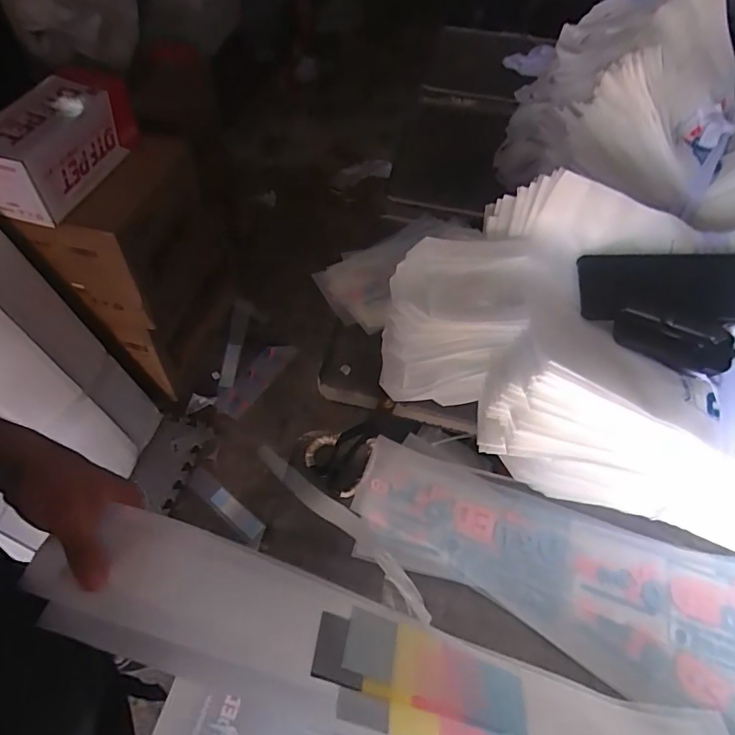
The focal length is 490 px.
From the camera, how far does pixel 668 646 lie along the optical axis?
1.730 feet

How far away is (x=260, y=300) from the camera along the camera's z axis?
77.30 inches

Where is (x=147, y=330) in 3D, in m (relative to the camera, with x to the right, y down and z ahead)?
(-0.584, -0.100, 1.262)

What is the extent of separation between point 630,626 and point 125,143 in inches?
52.88

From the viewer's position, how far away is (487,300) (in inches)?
20.75

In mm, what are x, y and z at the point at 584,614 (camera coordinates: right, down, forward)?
(228, 260, 537)

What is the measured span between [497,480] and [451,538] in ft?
0.308

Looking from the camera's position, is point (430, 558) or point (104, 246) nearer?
point (430, 558)

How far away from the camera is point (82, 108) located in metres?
1.024

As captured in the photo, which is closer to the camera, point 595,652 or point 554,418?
point 554,418

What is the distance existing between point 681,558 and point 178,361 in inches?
55.37

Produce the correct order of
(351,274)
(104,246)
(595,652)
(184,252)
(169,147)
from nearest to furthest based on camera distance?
(595,652), (351,274), (104,246), (169,147), (184,252)

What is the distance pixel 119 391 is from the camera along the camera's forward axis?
4.254 ft

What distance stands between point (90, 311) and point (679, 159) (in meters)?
1.269

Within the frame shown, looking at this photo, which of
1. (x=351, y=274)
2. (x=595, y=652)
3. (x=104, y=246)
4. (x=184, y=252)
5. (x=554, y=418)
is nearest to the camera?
(x=554, y=418)

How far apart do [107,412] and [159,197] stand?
0.581 metres

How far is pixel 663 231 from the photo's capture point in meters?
0.564

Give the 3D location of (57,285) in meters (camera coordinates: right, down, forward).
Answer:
(-0.751, -0.199, 1.138)

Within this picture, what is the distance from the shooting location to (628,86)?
27.29 inches

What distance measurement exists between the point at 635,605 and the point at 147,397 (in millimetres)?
1345

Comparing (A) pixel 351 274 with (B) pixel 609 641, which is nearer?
(B) pixel 609 641

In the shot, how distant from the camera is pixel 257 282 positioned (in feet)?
6.470

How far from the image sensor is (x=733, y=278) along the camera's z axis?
527 millimetres
